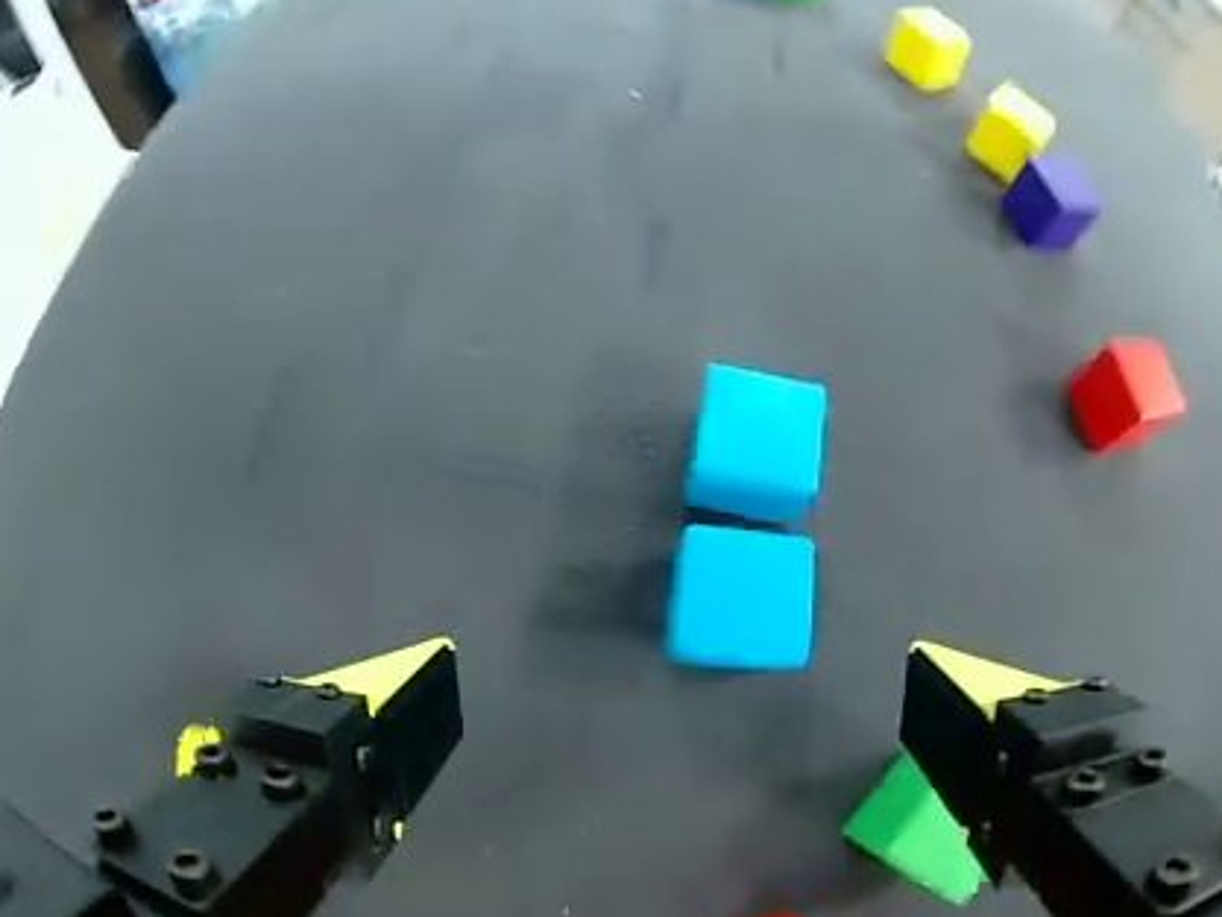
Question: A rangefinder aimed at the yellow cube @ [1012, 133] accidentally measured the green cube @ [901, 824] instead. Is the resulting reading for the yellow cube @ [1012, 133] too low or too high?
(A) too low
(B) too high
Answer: A

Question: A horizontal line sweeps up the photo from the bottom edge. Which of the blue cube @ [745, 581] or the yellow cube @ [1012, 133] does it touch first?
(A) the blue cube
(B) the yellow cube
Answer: A

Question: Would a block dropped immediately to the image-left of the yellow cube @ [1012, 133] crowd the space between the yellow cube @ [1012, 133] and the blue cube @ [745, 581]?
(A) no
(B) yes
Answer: B

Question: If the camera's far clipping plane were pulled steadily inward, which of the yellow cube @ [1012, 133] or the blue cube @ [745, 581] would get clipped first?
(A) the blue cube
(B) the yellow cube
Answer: B

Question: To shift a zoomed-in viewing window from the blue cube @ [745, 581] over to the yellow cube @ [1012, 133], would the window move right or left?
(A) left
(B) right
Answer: B

